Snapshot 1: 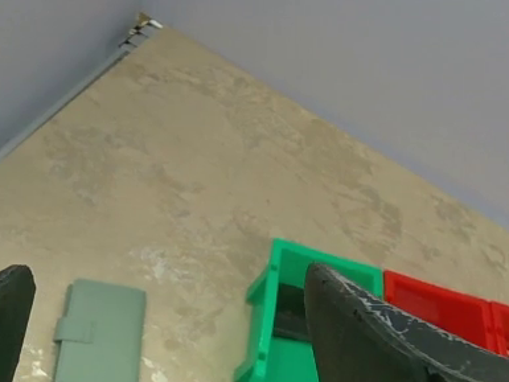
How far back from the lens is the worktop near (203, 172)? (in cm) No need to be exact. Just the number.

64

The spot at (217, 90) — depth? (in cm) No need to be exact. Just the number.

73

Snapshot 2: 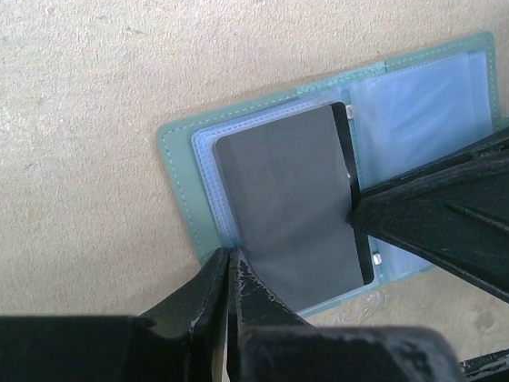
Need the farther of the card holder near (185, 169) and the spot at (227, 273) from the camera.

card holder near (185, 169)

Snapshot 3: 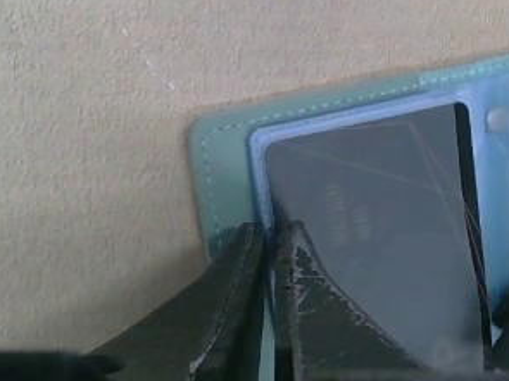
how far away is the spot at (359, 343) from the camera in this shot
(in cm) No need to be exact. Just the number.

8

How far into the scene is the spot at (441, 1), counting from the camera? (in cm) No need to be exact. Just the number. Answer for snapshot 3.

16

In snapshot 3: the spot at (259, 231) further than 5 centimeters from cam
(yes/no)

yes

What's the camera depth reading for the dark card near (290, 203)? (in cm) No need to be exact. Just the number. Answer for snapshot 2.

15

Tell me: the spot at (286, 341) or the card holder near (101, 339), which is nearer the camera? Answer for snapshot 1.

card holder near (101, 339)

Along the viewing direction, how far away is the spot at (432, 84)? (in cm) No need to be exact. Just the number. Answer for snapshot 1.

67

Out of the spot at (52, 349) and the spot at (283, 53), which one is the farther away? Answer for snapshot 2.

spot at (283, 53)

